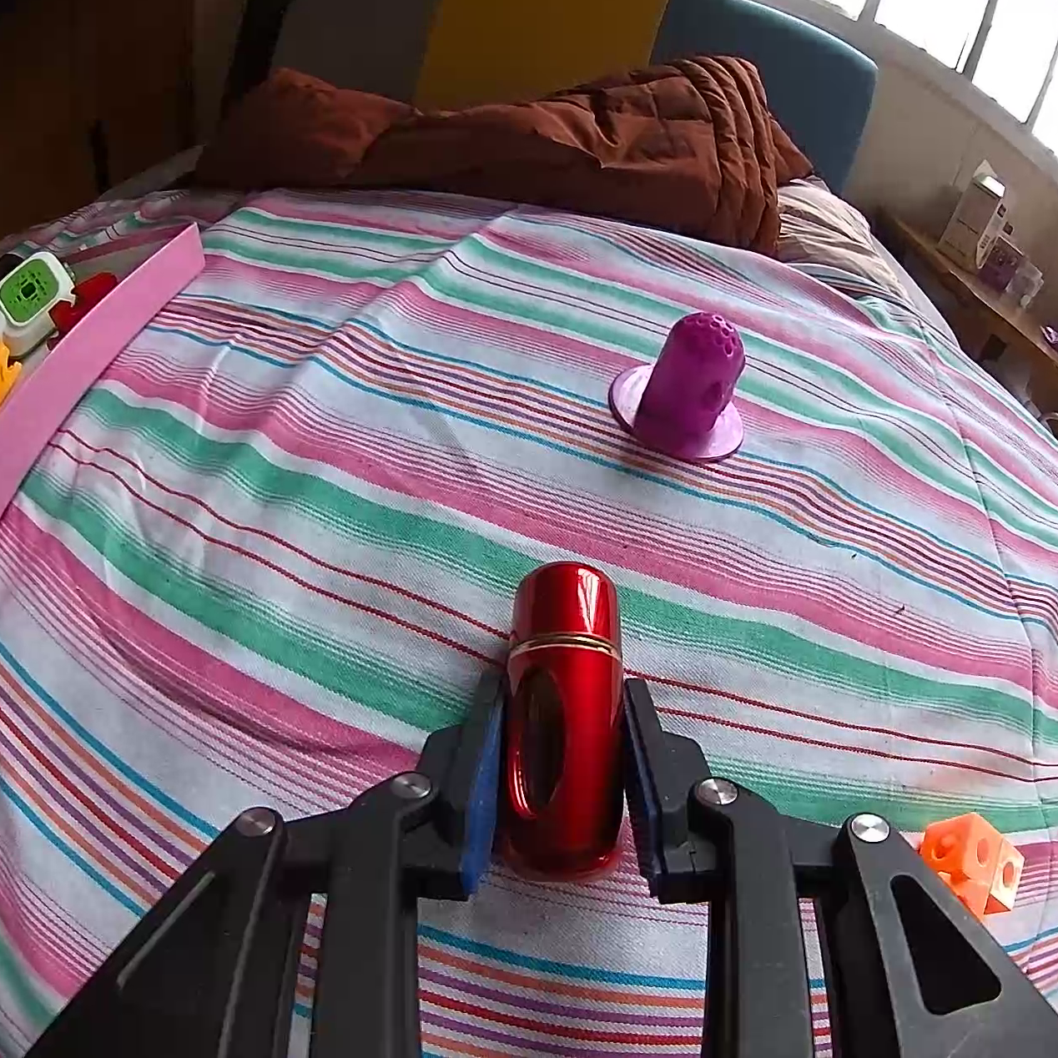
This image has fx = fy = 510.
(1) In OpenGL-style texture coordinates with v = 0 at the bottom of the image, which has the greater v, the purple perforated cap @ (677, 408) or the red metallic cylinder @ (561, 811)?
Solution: The purple perforated cap
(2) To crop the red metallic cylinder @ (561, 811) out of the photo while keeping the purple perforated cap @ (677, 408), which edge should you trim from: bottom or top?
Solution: Bottom
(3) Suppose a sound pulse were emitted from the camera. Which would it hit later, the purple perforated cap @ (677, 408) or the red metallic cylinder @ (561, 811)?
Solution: The purple perforated cap
